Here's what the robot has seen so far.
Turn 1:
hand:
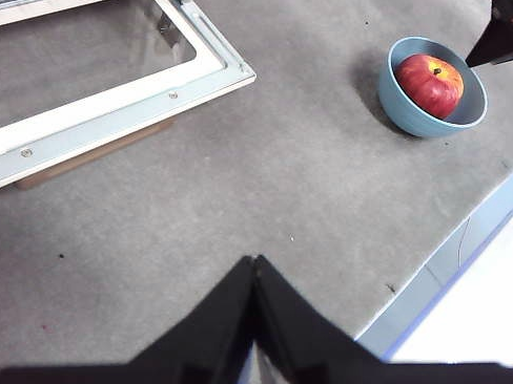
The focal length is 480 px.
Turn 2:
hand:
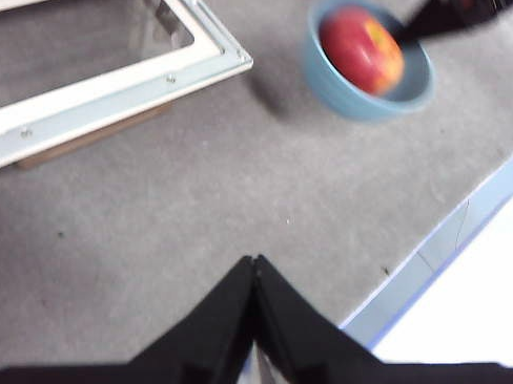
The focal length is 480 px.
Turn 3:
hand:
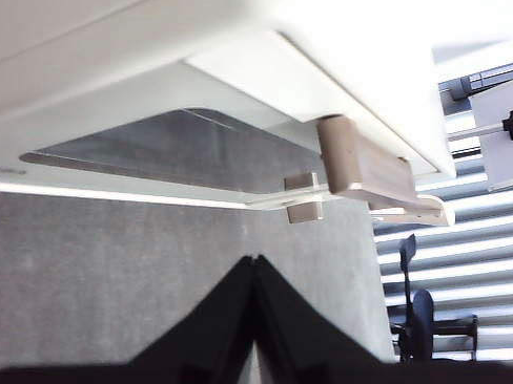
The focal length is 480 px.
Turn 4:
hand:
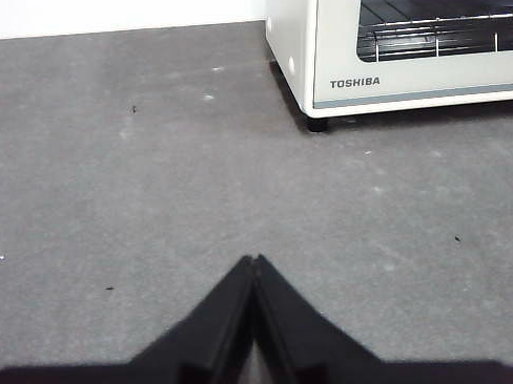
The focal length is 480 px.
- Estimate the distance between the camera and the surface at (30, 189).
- 14 inches
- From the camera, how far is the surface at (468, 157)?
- 15 inches
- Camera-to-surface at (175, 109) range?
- 18 inches
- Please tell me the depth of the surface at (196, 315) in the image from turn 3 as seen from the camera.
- 4 inches
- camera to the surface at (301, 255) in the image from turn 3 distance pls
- 24 inches
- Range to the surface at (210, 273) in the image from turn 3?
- 17 inches
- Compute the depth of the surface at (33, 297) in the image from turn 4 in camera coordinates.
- 11 inches
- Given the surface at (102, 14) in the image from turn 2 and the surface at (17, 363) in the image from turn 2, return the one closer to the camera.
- The surface at (17, 363) in the image from turn 2
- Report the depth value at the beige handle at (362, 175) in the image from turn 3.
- 7 inches
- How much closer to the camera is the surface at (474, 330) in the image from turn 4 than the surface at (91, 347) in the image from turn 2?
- 3 inches
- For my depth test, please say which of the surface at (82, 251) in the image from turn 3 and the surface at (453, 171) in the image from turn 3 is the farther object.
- The surface at (453, 171) in the image from turn 3
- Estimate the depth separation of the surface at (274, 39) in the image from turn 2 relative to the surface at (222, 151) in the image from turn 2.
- 4 inches
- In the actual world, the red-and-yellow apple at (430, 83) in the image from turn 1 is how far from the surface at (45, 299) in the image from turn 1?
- 16 inches
